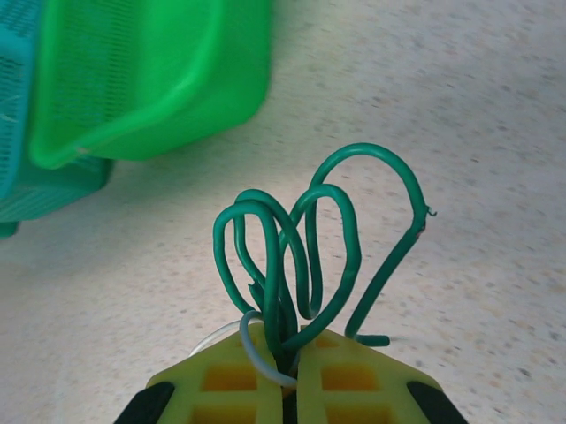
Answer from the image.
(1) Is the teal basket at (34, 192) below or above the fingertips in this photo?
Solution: Above
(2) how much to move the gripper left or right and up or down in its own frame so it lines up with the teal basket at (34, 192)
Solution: Left 27.0 centimetres and down 6.7 centimetres
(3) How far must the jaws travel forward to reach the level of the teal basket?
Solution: 27.0 centimetres
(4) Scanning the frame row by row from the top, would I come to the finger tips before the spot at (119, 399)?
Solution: Yes
